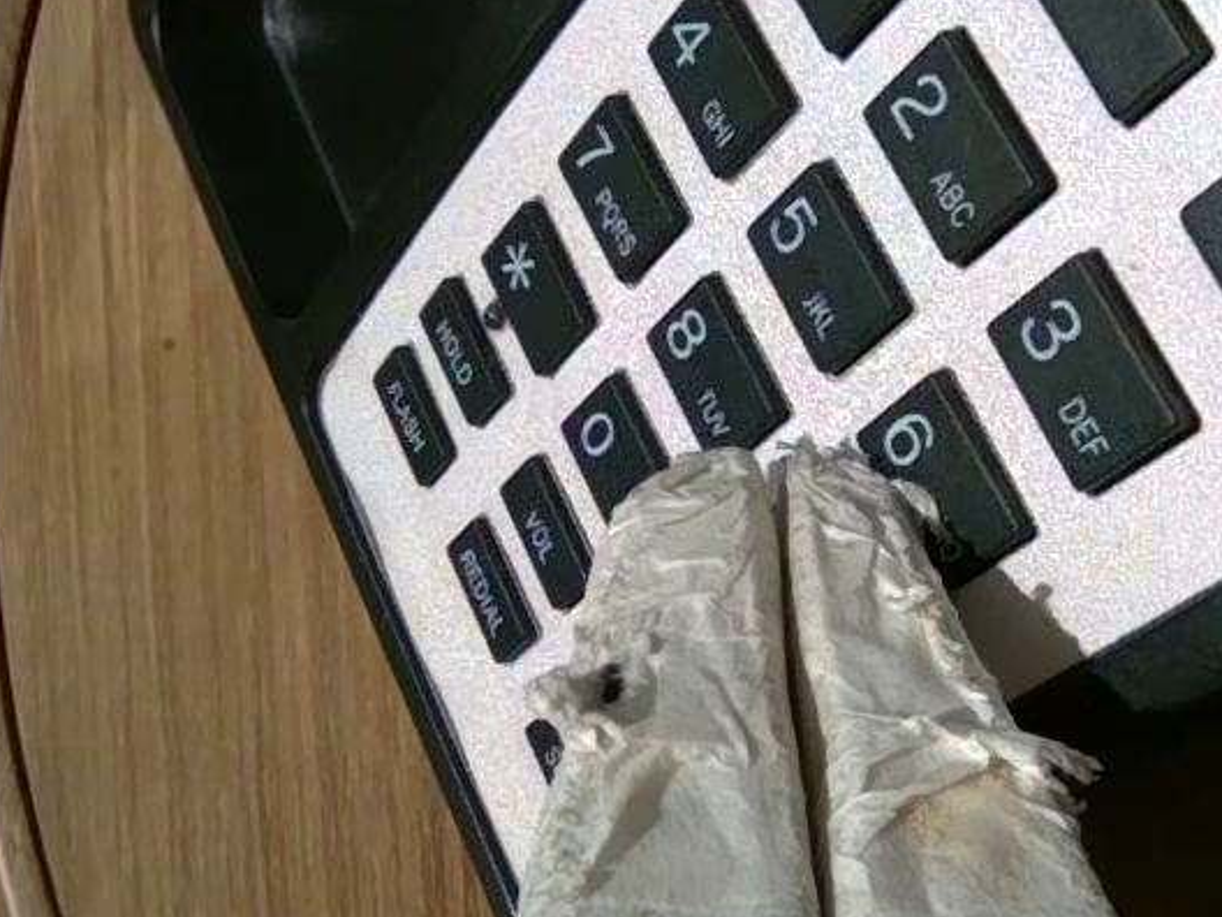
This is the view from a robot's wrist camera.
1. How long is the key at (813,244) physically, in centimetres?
Approx. 1.5 cm
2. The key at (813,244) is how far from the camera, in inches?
Approx. 4.9 in
